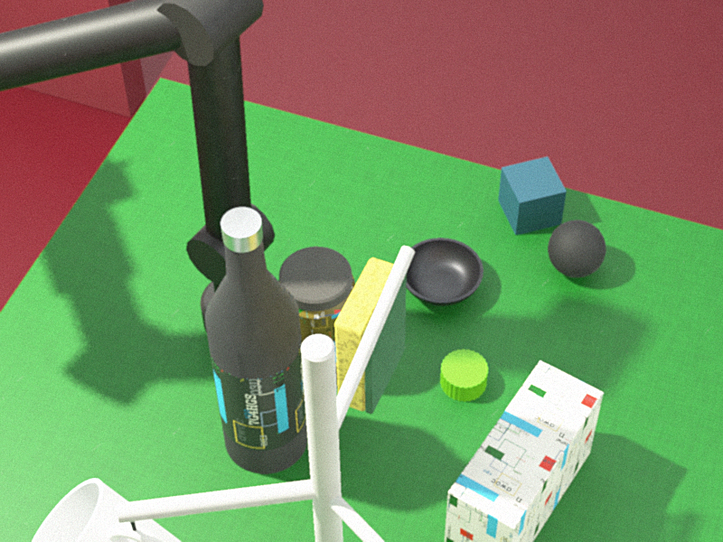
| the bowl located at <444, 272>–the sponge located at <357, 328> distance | 388 mm |
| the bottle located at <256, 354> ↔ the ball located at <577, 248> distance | 386 mm |
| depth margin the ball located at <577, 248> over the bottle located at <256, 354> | 238 mm |
